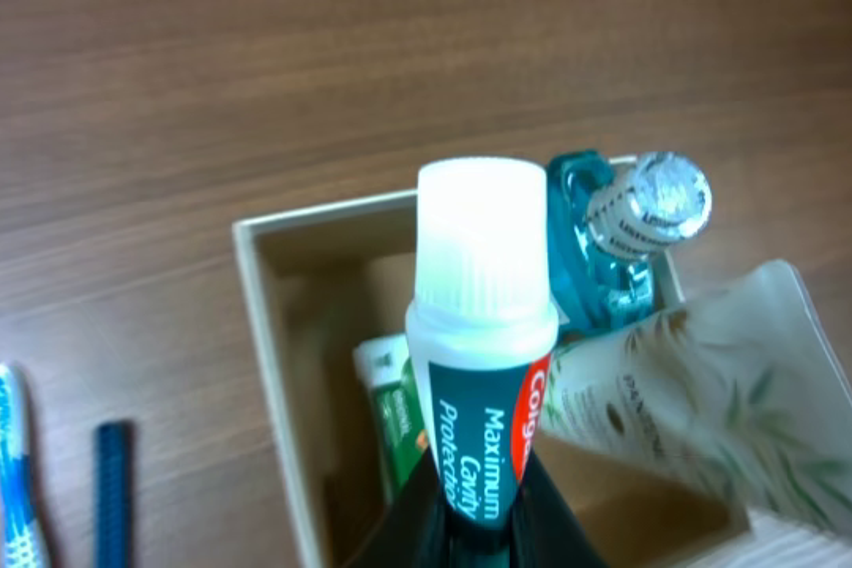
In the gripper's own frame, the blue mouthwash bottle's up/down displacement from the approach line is 2.4 centimetres up.
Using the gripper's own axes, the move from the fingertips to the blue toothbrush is 21.8 centimetres left, 13.8 centimetres down and 9.6 centimetres forward.
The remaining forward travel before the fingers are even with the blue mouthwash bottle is 8.4 centimetres.
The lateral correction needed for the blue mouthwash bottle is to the right.
